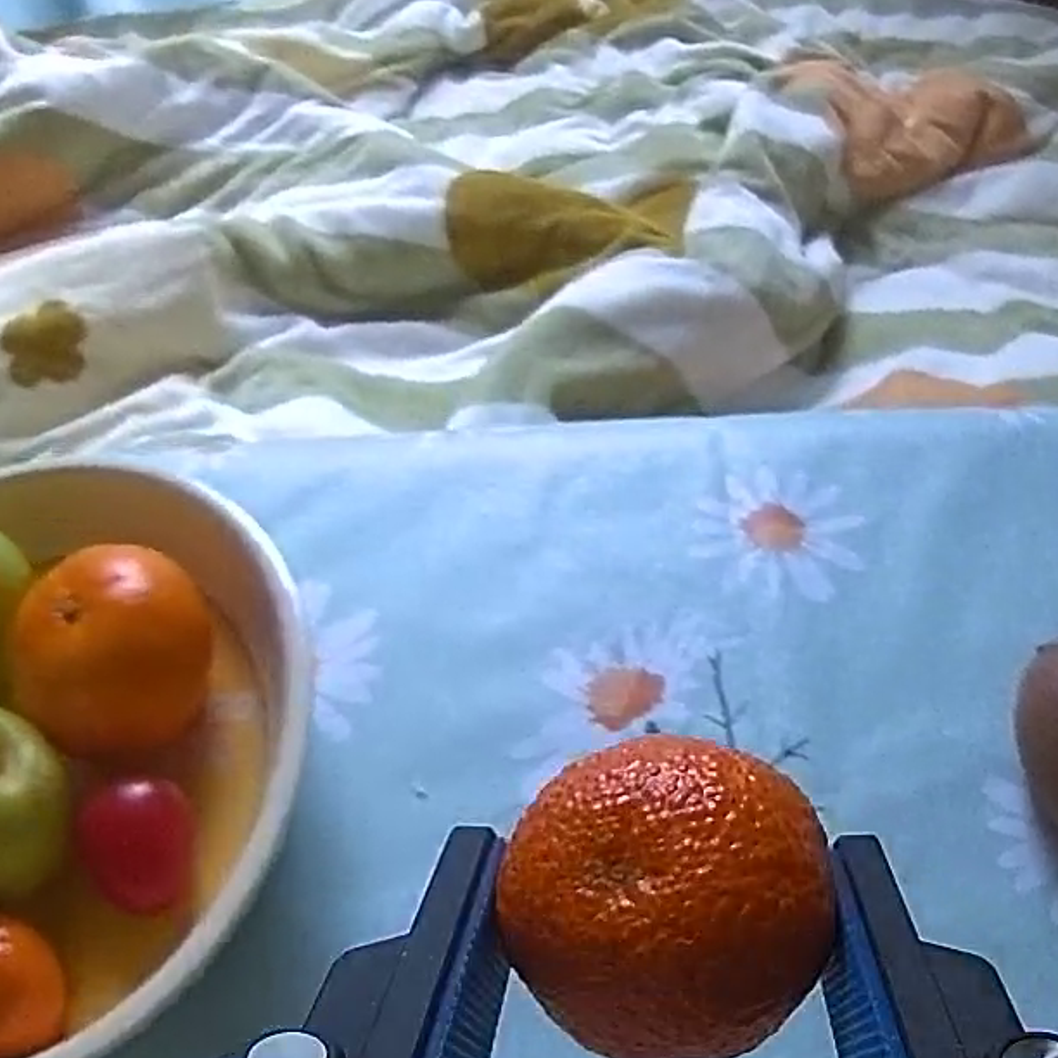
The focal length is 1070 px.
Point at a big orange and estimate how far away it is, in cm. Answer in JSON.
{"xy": [669, 908], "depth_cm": 9.8}
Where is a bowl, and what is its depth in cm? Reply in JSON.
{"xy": [54, 510], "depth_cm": 29.3}
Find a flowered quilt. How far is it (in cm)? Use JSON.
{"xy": [400, 191], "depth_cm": 70.2}
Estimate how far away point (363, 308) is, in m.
0.69
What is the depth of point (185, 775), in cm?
25.9
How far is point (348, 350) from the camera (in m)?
0.67
